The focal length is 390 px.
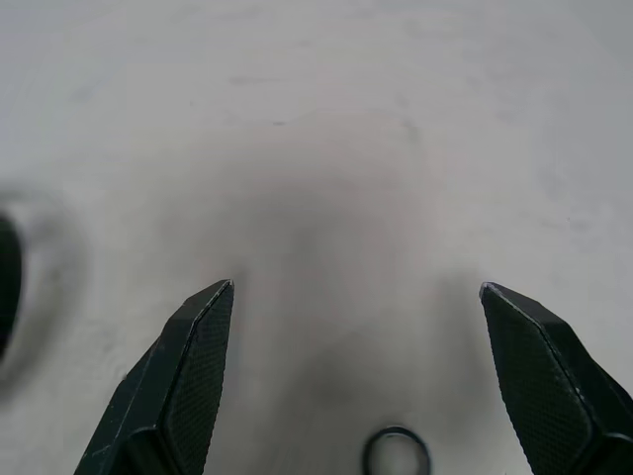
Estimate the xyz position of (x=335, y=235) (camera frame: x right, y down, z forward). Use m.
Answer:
(0.008, -0.001, 0.133)

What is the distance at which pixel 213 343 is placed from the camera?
8.6 centimetres

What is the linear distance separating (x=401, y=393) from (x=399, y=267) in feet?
0.128

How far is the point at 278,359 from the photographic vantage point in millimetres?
111

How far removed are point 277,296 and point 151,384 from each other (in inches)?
2.26

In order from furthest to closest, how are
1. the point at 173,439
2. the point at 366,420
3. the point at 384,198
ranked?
the point at 384,198 → the point at 366,420 → the point at 173,439

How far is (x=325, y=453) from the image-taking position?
100mm

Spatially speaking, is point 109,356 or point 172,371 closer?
point 172,371

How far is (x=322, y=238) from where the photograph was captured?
13.2 centimetres

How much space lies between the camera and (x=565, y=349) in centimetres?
7.3

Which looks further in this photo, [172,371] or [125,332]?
[125,332]

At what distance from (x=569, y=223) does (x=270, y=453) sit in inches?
5.00

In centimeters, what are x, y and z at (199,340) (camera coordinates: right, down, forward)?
(-2.2, 2.1, 7.7)

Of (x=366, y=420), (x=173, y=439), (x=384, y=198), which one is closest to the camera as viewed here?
(x=173, y=439)

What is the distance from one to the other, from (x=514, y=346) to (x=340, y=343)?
46 millimetres

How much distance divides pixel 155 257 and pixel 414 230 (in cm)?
8.7

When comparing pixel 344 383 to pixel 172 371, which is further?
pixel 344 383

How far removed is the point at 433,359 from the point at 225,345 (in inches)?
2.32

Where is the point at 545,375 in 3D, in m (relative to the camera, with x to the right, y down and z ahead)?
(0.044, 0.026, 0.074)

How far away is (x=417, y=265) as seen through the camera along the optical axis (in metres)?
0.129

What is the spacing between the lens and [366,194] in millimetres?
143

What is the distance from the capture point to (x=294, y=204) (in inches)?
5.45

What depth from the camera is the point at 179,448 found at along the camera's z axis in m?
0.066
